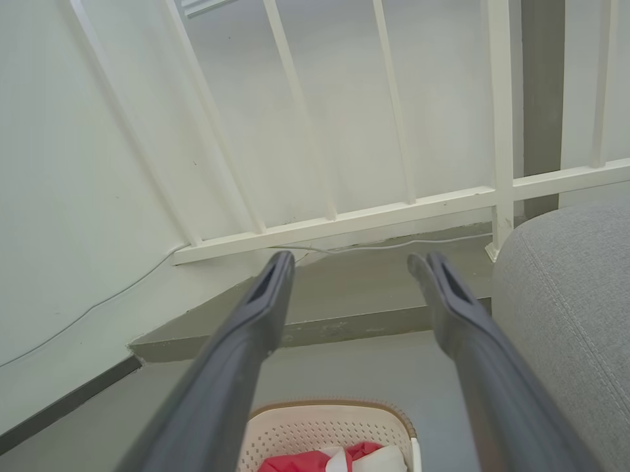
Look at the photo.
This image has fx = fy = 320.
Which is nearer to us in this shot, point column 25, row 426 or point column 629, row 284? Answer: point column 629, row 284
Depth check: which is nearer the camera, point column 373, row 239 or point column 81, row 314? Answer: point column 81, row 314
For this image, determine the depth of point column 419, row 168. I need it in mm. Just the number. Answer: 938
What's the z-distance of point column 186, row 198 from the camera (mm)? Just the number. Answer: 885
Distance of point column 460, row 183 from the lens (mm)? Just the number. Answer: 931
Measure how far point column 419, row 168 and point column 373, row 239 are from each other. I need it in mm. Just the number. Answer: 262
